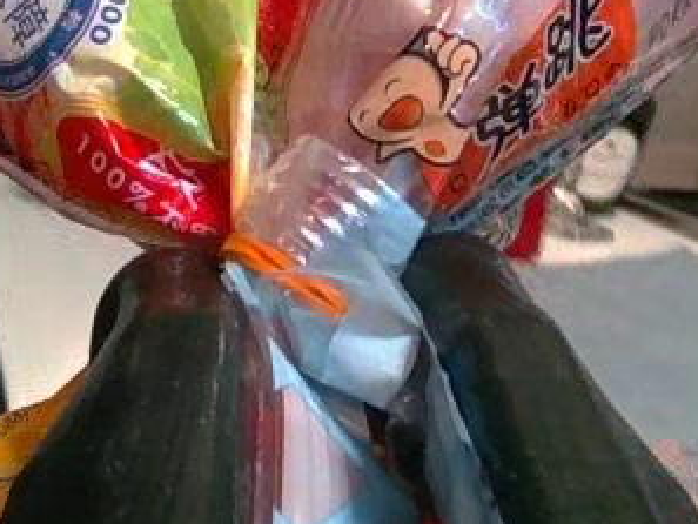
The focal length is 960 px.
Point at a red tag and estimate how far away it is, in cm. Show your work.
Position in the image: (118, 165)
Opposite edges: (60, 147), (225, 208)
Size in pixels = sqrt((225 - 60)**2 + (208 - 147)**2) = 176 px
Real size ~ 1.8 cm
Distance = focal length * real size / size in pixels = 960 * 1.8 / 176 = 9.8 cm
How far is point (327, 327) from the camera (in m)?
0.080
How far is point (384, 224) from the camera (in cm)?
8.6
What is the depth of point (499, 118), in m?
0.088
